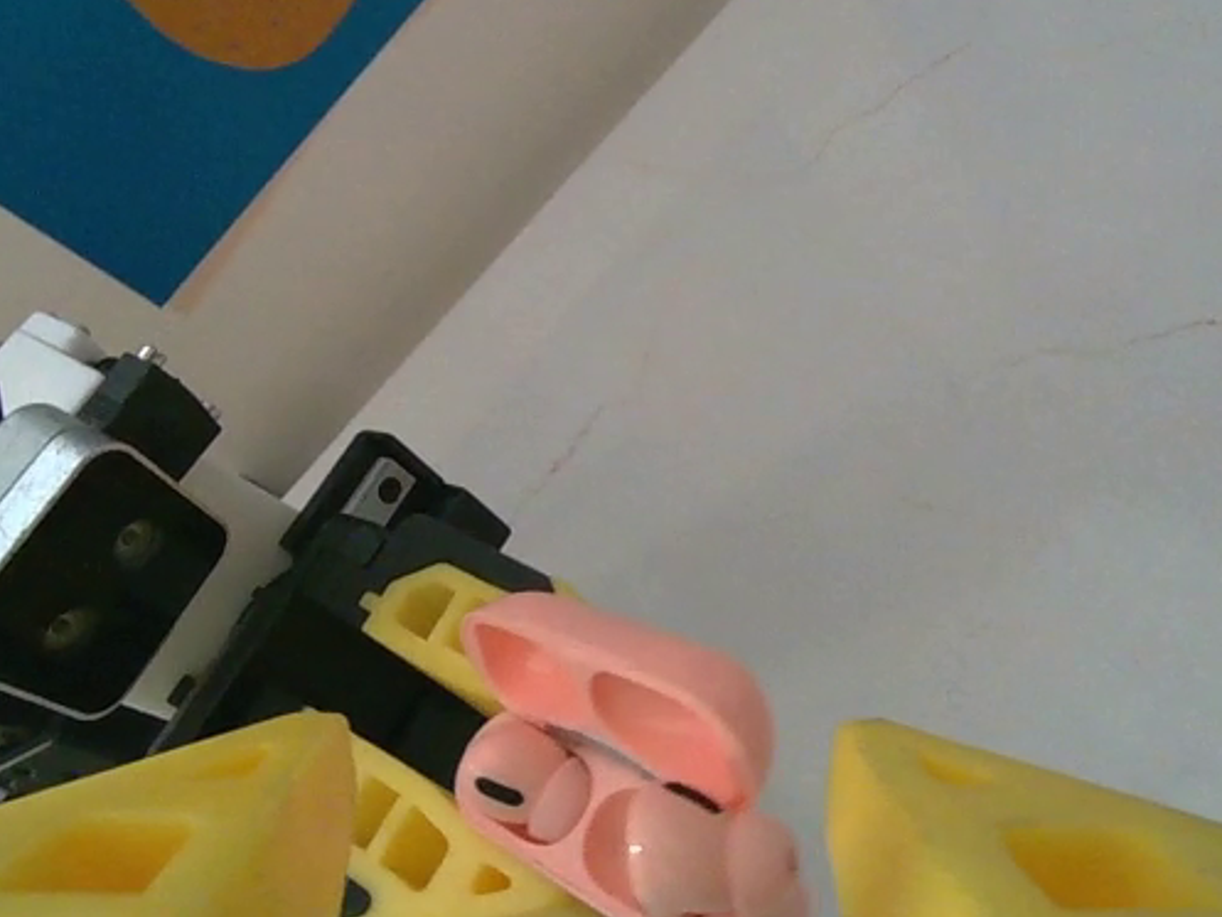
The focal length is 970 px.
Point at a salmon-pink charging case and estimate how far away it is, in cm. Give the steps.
Position in the image: (618, 773)
Endpoints: (584, 900), (693, 644)
Apparent span = √((693 − 584)² + (900 − 644)²) = 278 px
Physical span ≈ 4.0 cm
Distance = focal length × physical span ÷ apparent span = 970 × 4.0 ÷ 278 = 14.0 cm
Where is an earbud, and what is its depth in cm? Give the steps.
Position in the image: (529, 783)
Endpoints: (468, 748), (583, 809)
Apparent span = √((583 − 468)² + (809 − 748)²) = 130 px
Physical span ≈ 2.0 cm
Distance = focal length × physical span ÷ apparent span = 970 × 2.0 ÷ 130 = 14.9 cm
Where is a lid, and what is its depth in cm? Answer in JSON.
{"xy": [586, 672], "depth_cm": 14.2}
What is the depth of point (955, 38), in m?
0.477
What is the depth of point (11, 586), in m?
0.149
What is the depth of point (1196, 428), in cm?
31.1
